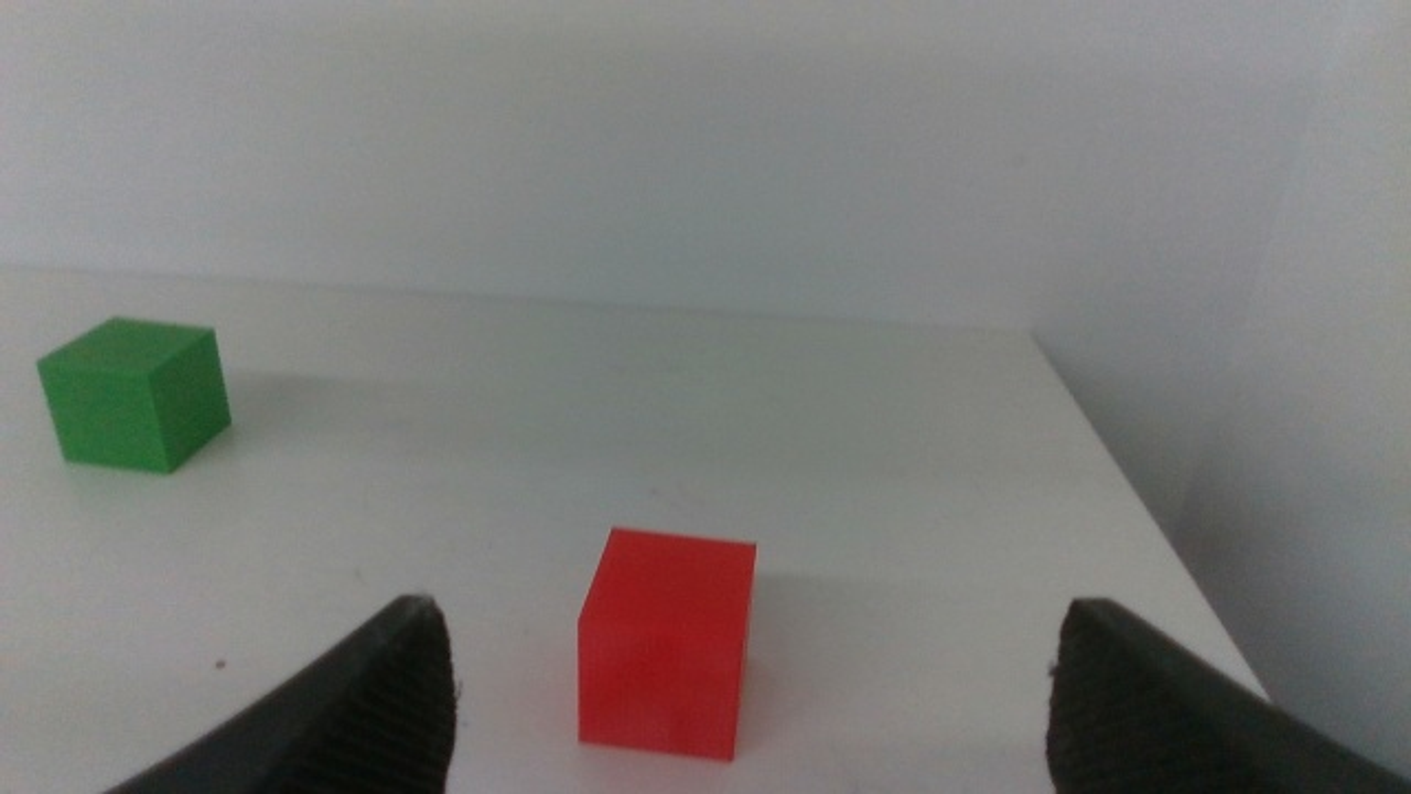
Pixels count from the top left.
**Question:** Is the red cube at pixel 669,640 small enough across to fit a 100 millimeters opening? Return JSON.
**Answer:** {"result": true}

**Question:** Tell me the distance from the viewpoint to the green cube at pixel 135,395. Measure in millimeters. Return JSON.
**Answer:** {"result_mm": 429}

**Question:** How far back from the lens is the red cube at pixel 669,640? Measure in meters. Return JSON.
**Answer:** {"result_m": 0.30}

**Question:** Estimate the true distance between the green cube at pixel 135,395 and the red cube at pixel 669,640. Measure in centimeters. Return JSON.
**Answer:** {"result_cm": 28}

